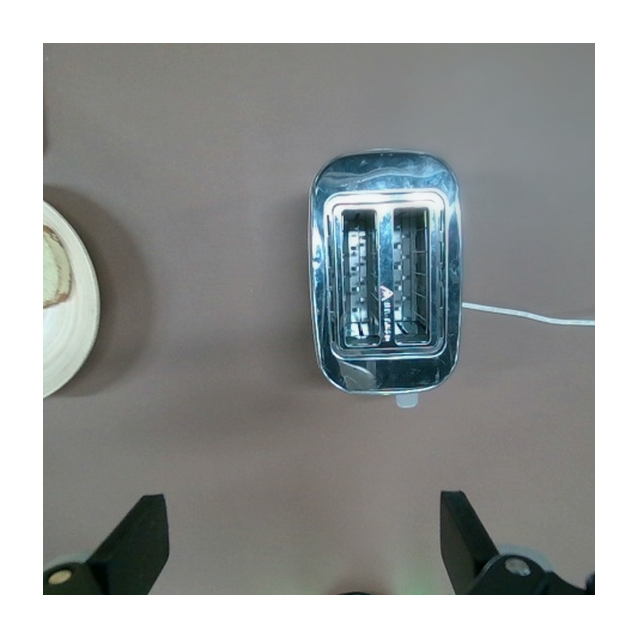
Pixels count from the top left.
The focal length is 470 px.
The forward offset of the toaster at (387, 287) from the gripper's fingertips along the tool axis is 0.329 m.
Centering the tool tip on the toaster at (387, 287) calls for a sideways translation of 0.069 m to the right.
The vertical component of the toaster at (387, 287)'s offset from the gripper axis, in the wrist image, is 0.068 m up.
